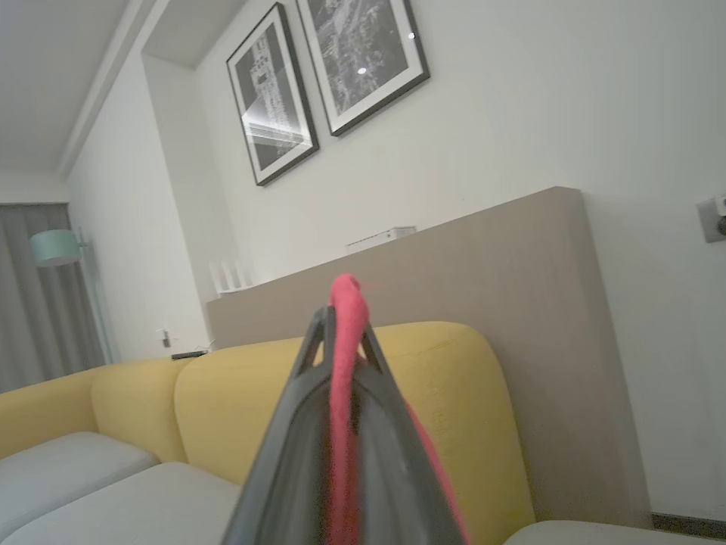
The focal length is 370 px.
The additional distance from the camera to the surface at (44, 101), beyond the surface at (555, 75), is 1.13 m.
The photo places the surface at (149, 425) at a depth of 1.41 m.
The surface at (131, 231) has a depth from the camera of 2.06 m.
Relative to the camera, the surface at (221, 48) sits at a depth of 1.78 m.
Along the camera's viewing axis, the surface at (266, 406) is 0.91 m out.
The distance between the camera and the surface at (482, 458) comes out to 0.66 m.
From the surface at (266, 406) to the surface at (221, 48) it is 1.73 m.
